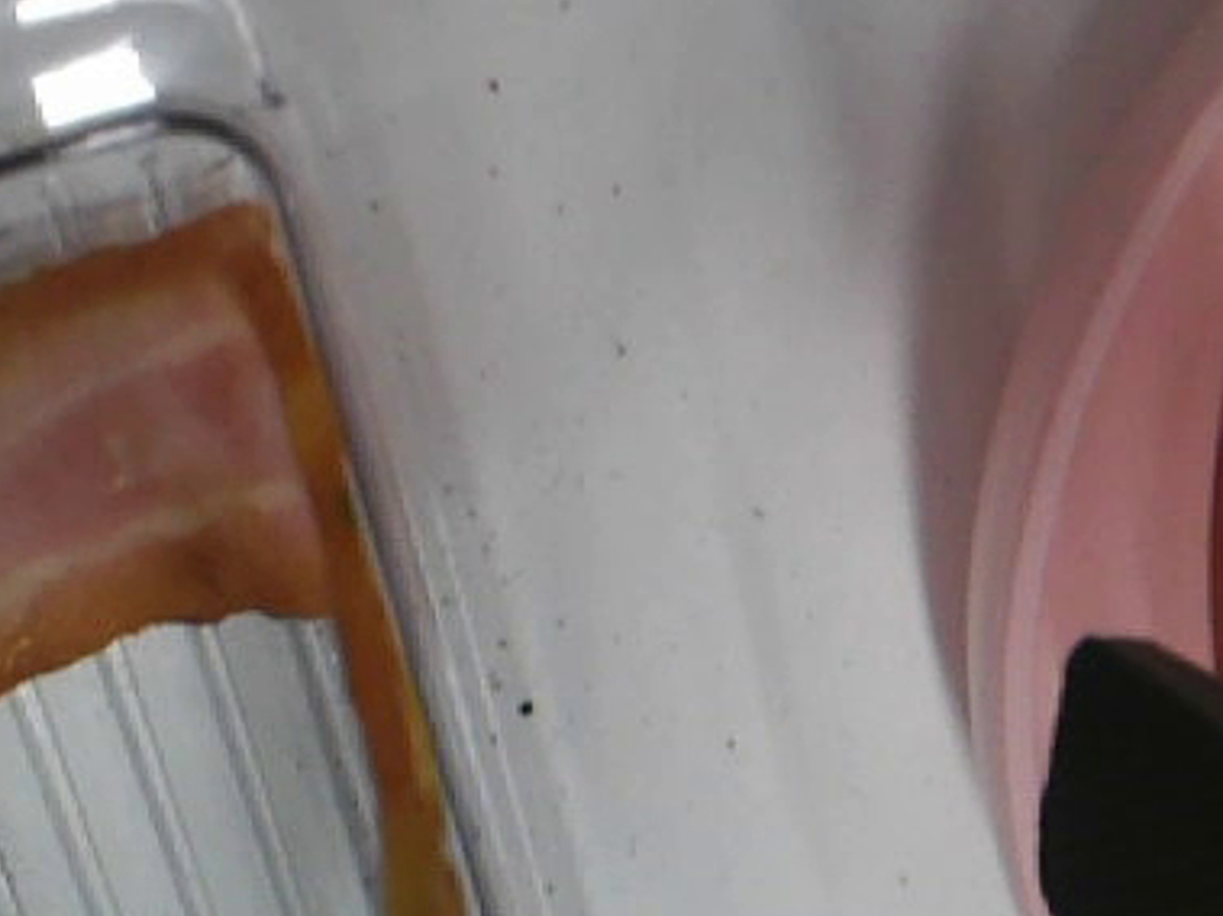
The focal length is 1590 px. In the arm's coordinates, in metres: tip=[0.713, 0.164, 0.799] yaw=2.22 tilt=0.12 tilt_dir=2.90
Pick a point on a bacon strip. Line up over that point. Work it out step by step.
Bacon strip: at (88, 453)
Going straight down, the gripper lands at: (362, 469)
Gap right in the image ≈ -0.030 m
Gap up in the image ≈ 0.004 m
Image right, in the arm's axes = (cos(yaw), sin(yaw)) = (cos(2.22), sin(2.22)) = (-0.605, 0.797)
Image up, in the arm's axes = (-sin(yaw), cos(yaw)) = (-0.797, -0.605)
Move = gap right × image right + gap up × image up = -0.030 × (-0.605, 0.797) + 0.004 × (-0.797, -0.605) = (0.015, -0.026) m
New position = tip + move = (0.713, 0.164) + (0.015, -0.026) = (0.728, 0.138) m
Length of the move = √(0.015² + (-0.026)²) = 0.030 m
Already lined up (within 0.02 m)? 0.030 ≥ 0.02, so no
